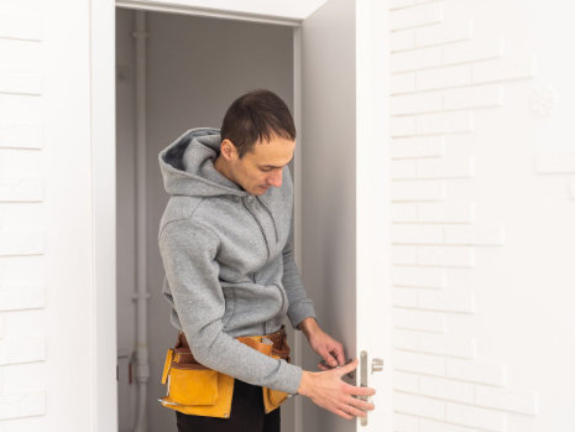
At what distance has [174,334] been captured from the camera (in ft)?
11.1

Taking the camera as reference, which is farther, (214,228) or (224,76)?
(224,76)

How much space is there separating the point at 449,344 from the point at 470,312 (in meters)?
0.11

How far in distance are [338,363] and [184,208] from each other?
0.54 m

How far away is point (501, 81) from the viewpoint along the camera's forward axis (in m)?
1.92

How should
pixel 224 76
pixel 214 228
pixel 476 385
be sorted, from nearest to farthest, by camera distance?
pixel 214 228 < pixel 476 385 < pixel 224 76

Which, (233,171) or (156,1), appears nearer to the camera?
(233,171)

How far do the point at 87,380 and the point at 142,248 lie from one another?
1.57 meters

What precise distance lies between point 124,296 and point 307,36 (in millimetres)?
1817

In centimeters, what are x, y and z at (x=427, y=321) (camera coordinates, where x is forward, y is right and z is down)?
(208, 40, 30)

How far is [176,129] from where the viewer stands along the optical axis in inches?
134

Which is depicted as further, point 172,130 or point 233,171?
point 172,130

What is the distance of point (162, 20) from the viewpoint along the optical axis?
3.58 meters

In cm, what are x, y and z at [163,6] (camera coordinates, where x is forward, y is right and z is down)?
(209, -36, -60)

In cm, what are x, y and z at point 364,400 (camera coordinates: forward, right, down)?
(167, 18, 43)

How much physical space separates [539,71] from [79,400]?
1.48 m

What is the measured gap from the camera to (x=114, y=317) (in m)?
1.98

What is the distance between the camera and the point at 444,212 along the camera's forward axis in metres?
2.04

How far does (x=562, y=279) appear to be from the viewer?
183 centimetres

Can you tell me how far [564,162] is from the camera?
71.5 inches

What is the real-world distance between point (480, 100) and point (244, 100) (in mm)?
691

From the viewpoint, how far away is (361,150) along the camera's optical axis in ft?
5.47

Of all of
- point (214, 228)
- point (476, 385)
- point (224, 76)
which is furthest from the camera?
point (224, 76)
